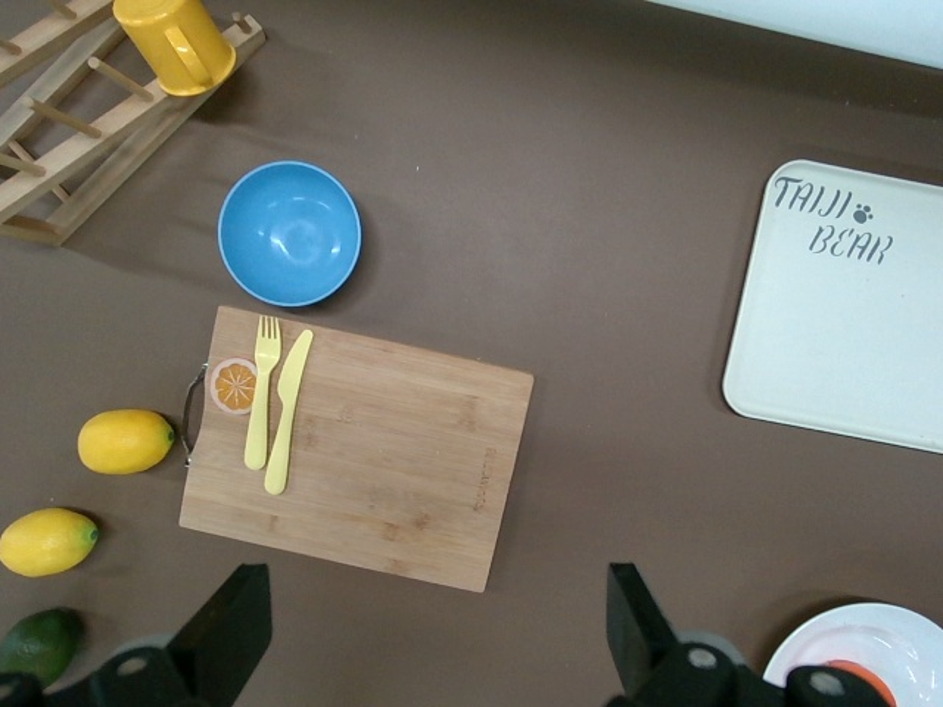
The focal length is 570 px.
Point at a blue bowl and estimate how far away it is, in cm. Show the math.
Position in the image: (289, 221)
Opposite edges: (289, 161), (289, 305)
Apparent span = 305 - 161 = 144 px
True span ~ 13.7 cm
Depth = focal length * true span / apparent span = 570 * 13.7 / 144 = 54.2 cm
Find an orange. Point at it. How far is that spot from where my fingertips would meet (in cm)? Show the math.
Where the fingertips would meet: at (440, 575), depth ~ 16.4 cm
Orange: at (233, 376), depth ~ 58.1 cm
Ahead = object depth - fingertip depth = 58.1 - 16.4 = 41.7 cm
Right of the fingertips ~ -23.7 cm
Down from the fingertips ~ -4.5 cm
Distance = sqrt(ahead**2 + right**2 + down**2) = sqrt(41.7**2 + (-23.7)**2 + (-4.5)**2) = 48.2 cm
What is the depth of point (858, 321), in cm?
59.4
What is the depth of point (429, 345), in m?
0.595
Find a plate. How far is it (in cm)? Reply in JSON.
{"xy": [889, 639], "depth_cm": 60.1}
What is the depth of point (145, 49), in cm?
48.3
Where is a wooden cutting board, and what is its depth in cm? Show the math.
Position in the image: (407, 438)
Opposite edges: (202, 415), (509, 484)
Apparent span = sqrt((509 - 202)**2 + (484 - 415)**2) = 315 px
True span ~ 32.4 cm
Depth = focal length * true span / apparent span = 570 * 32.4 / 315 = 58.6 cm
